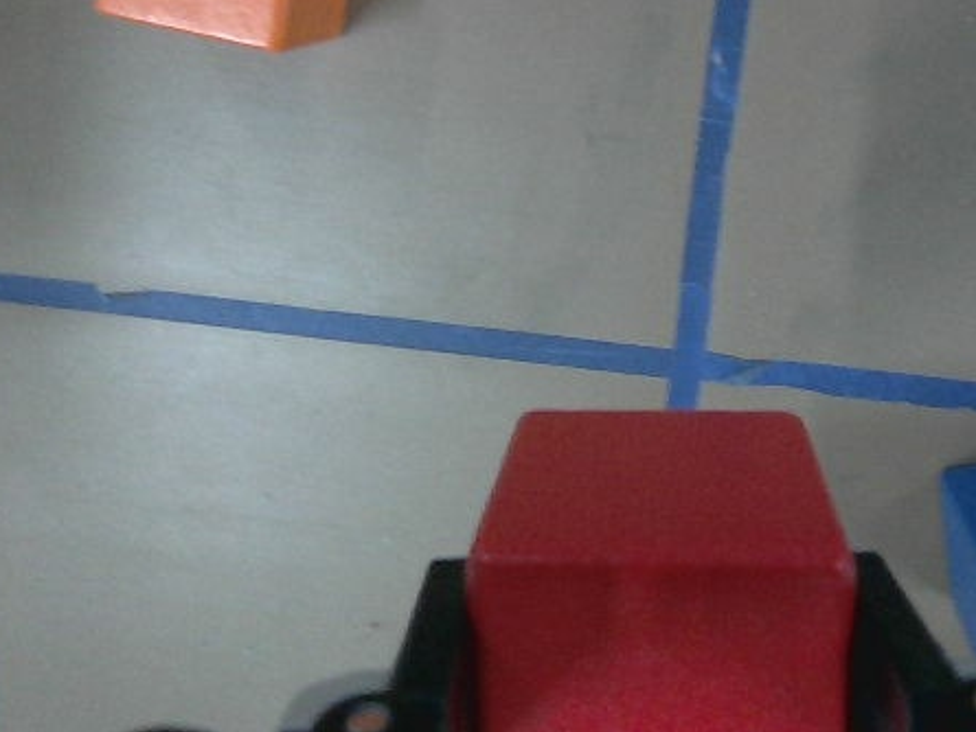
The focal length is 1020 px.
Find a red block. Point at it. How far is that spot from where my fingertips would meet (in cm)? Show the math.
Where the fingertips would meet: pixel (651, 610), depth ≈ 16.0 cm
Red block: pixel (663, 573), depth ≈ 13.2 cm
Forward = object depth - fingertip depth = 13.2 - 16.0 = -2.8 cm
Right of the fingertips ≈ -0.1 cm
Down from the fingertips ≈ -1.5 cm
Distance = √(forward² + right² + down²) = √((-2.8)² + (-0.1)² + (-1.5)²) = 3.2 cm
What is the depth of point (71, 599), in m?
0.363
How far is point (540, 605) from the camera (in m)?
0.134
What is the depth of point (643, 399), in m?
0.324
